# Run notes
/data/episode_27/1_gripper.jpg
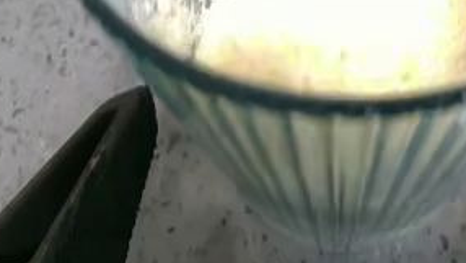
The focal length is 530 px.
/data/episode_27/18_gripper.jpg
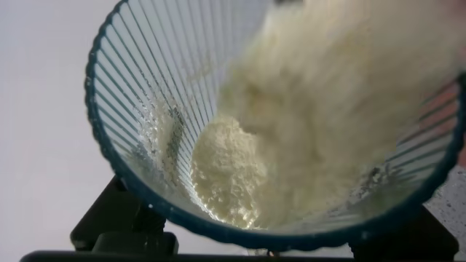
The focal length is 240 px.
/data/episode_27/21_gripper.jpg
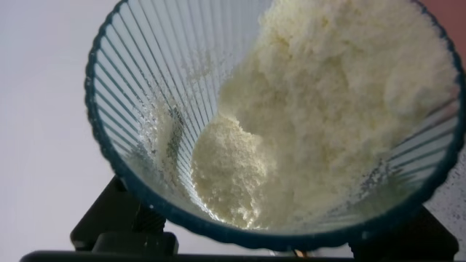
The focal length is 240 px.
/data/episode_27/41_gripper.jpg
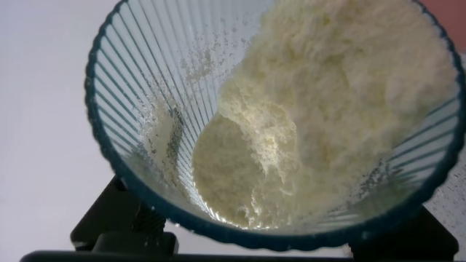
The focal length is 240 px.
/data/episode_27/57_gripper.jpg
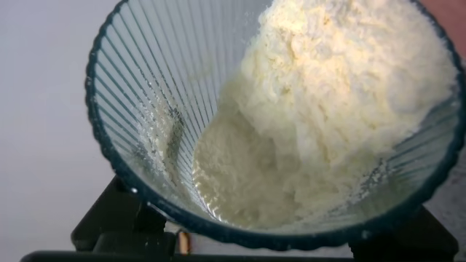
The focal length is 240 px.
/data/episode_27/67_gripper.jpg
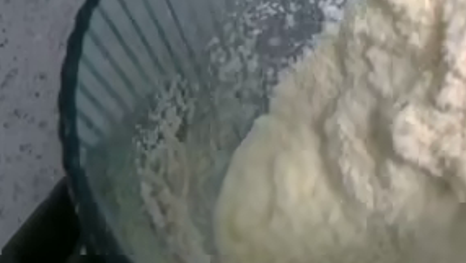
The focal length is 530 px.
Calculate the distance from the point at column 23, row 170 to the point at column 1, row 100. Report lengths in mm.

30 millimetres

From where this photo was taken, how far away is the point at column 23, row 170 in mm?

188 millimetres

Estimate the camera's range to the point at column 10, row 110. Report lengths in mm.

199 millimetres

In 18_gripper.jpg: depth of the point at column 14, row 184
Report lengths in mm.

320 millimetres

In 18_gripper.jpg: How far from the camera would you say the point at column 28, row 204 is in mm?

320 millimetres

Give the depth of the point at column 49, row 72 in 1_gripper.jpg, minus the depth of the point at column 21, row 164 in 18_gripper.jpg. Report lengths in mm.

-126 millimetres

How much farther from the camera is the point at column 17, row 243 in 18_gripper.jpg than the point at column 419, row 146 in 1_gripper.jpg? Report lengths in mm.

263 millimetres

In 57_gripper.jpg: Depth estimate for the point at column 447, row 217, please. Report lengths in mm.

183 millimetres

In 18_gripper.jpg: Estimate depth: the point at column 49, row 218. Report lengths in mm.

322 millimetres

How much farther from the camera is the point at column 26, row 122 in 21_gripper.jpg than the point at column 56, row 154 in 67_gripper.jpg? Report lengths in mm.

169 millimetres

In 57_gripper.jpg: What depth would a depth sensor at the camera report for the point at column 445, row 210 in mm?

184 millimetres

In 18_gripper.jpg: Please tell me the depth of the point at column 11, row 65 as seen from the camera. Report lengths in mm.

338 millimetres

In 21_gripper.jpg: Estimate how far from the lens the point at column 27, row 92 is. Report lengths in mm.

365 millimetres

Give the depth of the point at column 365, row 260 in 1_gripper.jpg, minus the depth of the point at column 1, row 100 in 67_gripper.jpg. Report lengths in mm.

-53 millimetres

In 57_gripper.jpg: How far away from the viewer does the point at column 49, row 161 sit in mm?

283 millimetres

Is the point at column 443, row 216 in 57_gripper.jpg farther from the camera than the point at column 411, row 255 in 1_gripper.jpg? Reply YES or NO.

YES

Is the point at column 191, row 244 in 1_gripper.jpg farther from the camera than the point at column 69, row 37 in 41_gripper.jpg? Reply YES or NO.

NO

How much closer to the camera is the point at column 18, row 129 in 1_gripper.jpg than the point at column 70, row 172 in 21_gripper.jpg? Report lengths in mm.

155 millimetres

